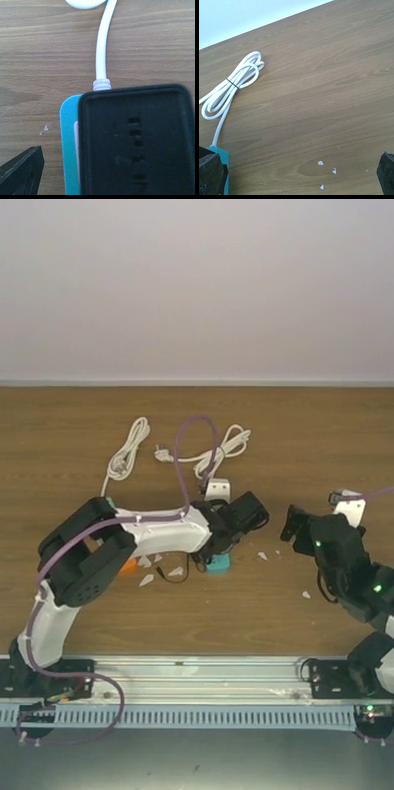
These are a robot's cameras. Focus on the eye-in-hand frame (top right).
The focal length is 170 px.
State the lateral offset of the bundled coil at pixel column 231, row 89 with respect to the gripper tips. 14.3 cm left
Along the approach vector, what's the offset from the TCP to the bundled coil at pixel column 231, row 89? 26.4 cm
